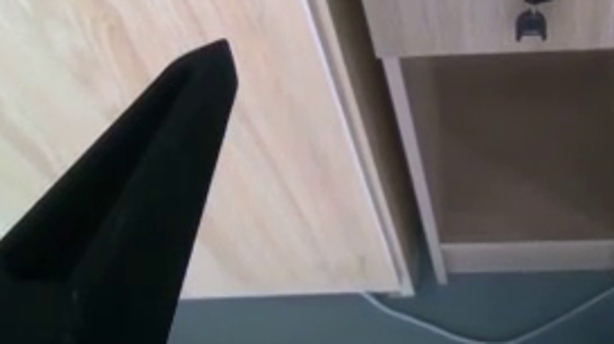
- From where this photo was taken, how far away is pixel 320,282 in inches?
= 39.5
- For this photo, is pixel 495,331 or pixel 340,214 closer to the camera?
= pixel 340,214
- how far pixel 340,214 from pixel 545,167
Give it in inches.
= 13.4
